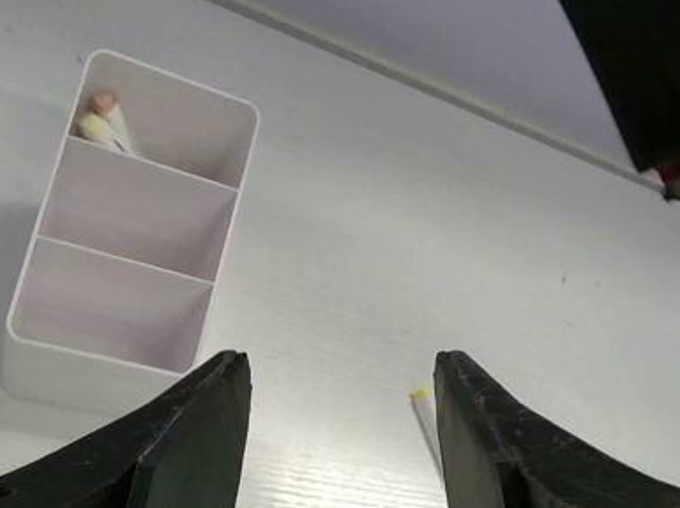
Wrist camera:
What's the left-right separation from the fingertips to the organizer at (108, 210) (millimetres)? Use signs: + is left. +140
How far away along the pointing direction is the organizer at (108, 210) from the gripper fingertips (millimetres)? 199
